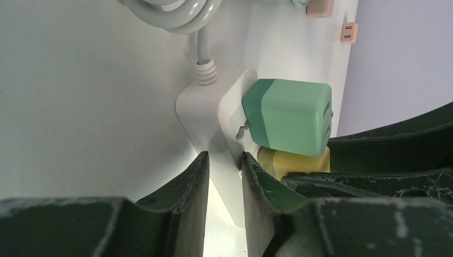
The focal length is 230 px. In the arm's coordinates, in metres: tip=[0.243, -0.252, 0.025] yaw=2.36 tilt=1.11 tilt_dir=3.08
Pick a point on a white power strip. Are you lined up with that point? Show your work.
White power strip: pixel (205, 115)
Going straight down, the gripper lands at: (225, 156)
Error right in the image ≈ -0.019 m
Error up in the image ≈ 0.030 m
Image right, in the arm's axes = (cos(yaw), sin(yaw)) = (cos(2.36), sin(2.36)) = (-0.710, 0.704)
Image up, in the arm's axes = (-sin(yaw), cos(yaw)) = (-0.704, -0.710)
Move = error right · image right + error up · image up = -0.019 · (-0.710, 0.704) + 0.030 · (-0.704, -0.710) = (-0.008, -0.035) m
New position = tip + move = (0.243, -0.252) + (-0.008, -0.035) = (0.235, -0.287) m
Length of the move = √((-0.008)² + (-0.035)²) = 0.036 m
Lined up (within 0.02 m)? 0.036 ≥ 0.02, so no
